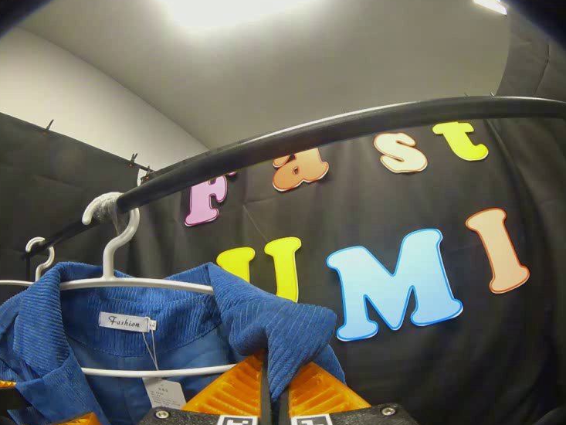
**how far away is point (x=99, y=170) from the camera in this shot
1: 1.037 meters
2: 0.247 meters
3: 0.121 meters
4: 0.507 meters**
1

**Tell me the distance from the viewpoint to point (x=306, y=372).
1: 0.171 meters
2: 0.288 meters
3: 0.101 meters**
3

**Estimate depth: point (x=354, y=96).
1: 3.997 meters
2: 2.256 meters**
2

